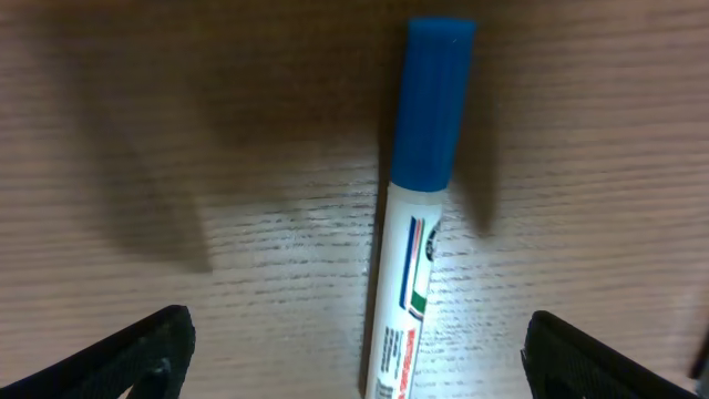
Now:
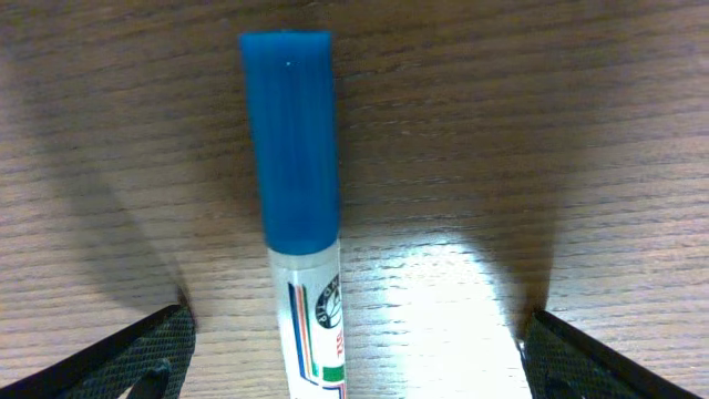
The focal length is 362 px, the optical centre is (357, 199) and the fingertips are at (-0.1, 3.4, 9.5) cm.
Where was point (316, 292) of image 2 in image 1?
[430, 226]
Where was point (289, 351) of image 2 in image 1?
[396, 282]
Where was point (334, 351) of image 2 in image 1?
[426, 283]
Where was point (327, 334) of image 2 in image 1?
[427, 266]
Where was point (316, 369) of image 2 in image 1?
[414, 299]
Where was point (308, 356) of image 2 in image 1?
[411, 286]
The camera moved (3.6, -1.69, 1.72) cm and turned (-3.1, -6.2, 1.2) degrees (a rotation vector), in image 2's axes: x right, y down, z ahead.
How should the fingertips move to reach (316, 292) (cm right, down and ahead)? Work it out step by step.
Match in image 1: (430, 226)
Lens distortion: small
With the camera's turn undone = (430, 226) rotated by (3.1, 6.2, -1.2) degrees = (472, 205)
Parallax in x = 472 - 316 = 156 px
Pixels from centre = 472 - 357 = 115 px
Depth = (focal length × move right - pixels from centre × move ahead) / parallax = (362 × 3.6 - 115 × 1.72) / 156 = (1303.2 - 197.8) / 156 = 1105.4 / 156 = 7.1 cm
Right of the camera = (x - centre x) × depth / focal length = (316 - 357) × 7.1 / 362 = -0.8 cm
Down from the camera = (y - centre y) × depth / focal length = (292 - 199) × 7.1 / 362 = 1.8 cm
From the fingertips = (right, down, depth) - fingertips = (-0.8, 1.8, 7.1) - (-0.1, 3.4, 9.5) = (-0.7, -1.6, -2.4) cm
Between the fingers? no
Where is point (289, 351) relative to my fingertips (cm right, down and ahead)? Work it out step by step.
Match in image 1: (396, 282)
Lens distortion: small
With the camera's turn undone = (396, 282) rotated by (3.1, 6.2, -1.2) degrees = (437, 262)
Parallax in x = 437 - 289 = 148 px
Pixels from centre = 437 - 357 = 80 px
Depth = (focal length × move right - pixels from centre × move ahead) / parallax = (362 × 3.6 - 80 × 1.72) / 148 = (1303.2 - 137.6) / 148 = 1165.6 / 148 = 7.9 cm
Right of the camera = (x - centre x) × depth / focal length = (289 - 357) × 7.9 / 362 = -1.5 cm
Down from the camera = (y - centre y) × depth / focal length = (351 - 199) × 7.9 / 362 = 3.3 cm
From the fingertips = (right, down, depth) - fingertips = (-1.5, 3.3, 7.9) - (-0.1, 3.4, 9.5) = (-1.4, -0.1, -1.6) cm
Between the fingers? yes
